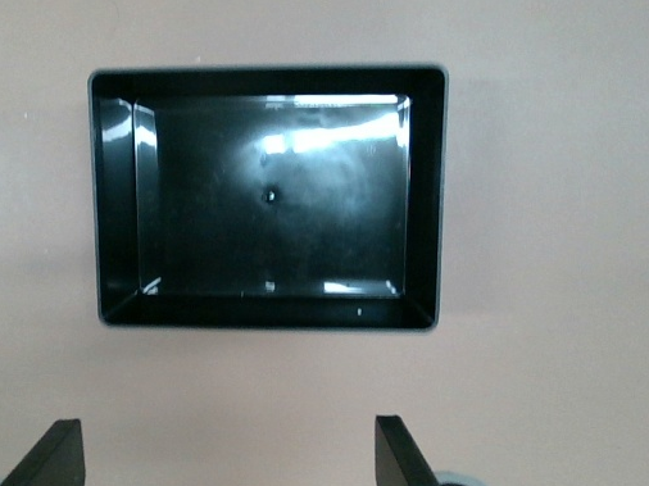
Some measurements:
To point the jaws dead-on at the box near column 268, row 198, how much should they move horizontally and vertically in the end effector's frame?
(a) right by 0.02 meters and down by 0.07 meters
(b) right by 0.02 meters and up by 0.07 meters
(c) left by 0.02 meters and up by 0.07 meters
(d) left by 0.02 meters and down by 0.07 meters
b

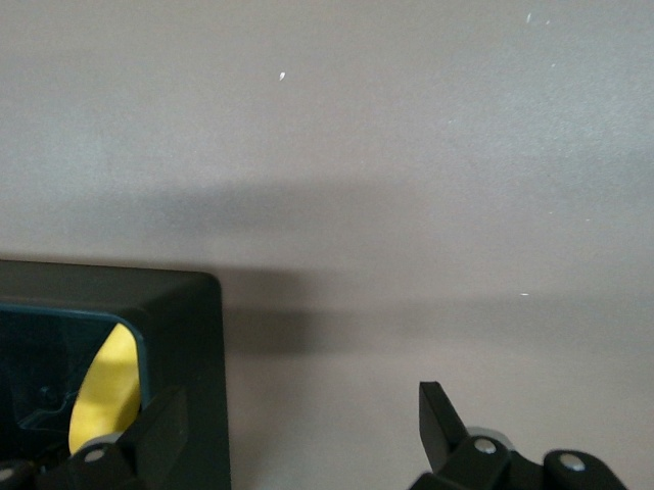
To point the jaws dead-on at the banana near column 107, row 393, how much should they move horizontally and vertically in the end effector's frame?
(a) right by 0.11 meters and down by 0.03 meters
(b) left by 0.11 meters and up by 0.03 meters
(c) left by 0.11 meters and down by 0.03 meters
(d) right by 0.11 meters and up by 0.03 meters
c

